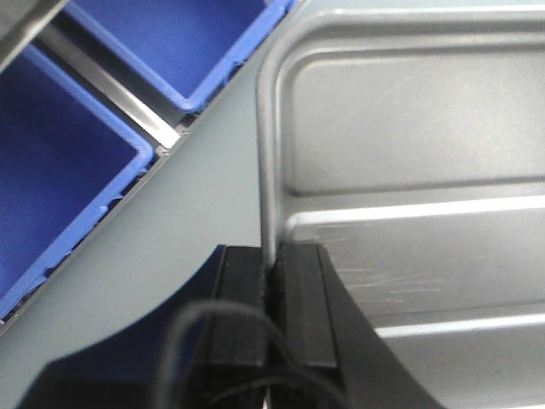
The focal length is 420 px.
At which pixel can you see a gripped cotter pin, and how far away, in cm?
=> Can't see any gripped cotter pin.
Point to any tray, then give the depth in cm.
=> [409, 128], 14 centimeters
